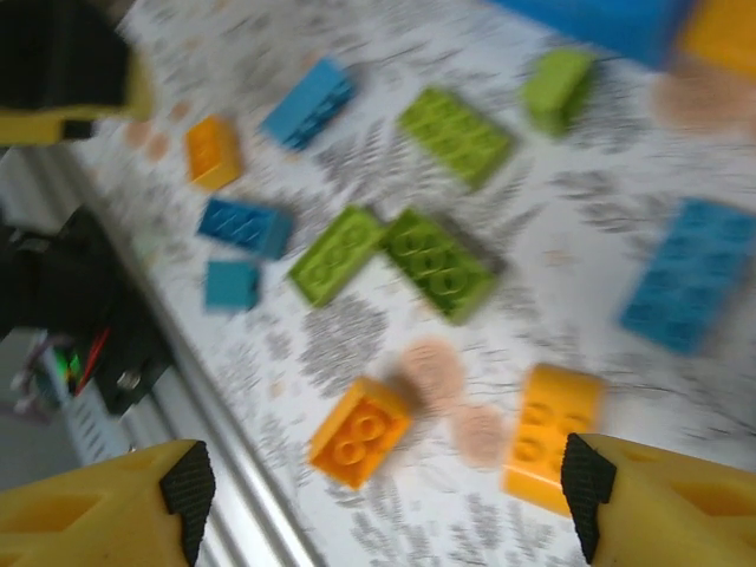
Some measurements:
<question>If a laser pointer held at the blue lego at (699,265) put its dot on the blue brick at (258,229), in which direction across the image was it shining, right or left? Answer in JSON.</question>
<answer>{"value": "left"}</answer>
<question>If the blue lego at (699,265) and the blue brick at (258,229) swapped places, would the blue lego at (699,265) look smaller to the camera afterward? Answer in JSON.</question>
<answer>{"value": "yes"}</answer>
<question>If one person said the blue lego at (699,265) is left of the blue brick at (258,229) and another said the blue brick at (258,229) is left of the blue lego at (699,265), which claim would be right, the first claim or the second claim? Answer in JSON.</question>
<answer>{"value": "the second claim"}</answer>
